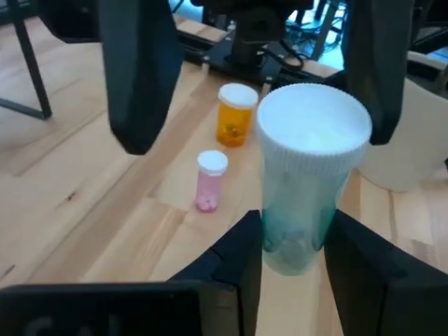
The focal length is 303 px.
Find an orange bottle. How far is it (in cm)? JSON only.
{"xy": [234, 114], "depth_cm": 35.0}
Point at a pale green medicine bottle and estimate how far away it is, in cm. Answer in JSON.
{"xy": [302, 187], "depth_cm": 7.1}
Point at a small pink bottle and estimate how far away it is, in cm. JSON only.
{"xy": [210, 179], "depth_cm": 26.8}
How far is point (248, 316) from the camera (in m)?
0.073
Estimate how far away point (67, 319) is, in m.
0.037
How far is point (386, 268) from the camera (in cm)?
6.4
